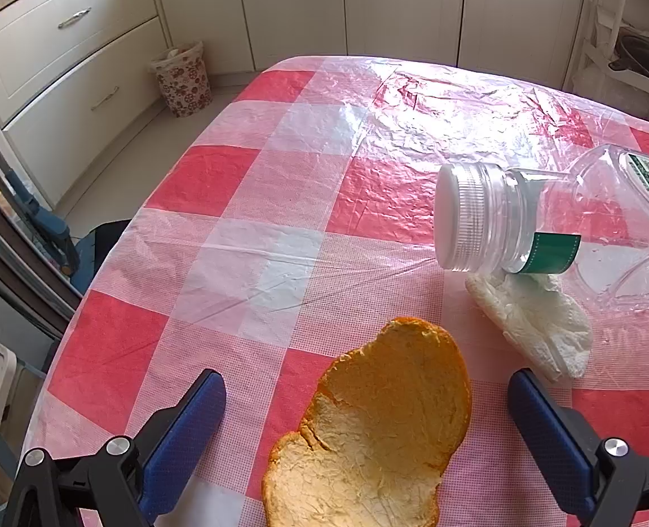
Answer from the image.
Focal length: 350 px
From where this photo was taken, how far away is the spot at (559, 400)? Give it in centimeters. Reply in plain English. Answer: In camera coordinates, the spot at (559, 400) has a depth of 9.7cm.
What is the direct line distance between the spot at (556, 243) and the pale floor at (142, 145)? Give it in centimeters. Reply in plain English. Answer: Going straight from the spot at (556, 243) to the pale floor at (142, 145) covers 131.8cm.
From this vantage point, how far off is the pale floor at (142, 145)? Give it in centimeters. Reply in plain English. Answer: The pale floor at (142, 145) is at a depth of 109.3cm.
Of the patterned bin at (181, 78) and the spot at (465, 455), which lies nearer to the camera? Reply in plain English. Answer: Comparing how far the patterned bin at (181, 78) and the spot at (465, 455) are from the camera, the nearer is the spot at (465, 455).
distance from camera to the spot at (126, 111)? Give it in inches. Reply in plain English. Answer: The spot at (126, 111) appears at a camera distance of 41.0in.
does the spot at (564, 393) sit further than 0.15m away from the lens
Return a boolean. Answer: False
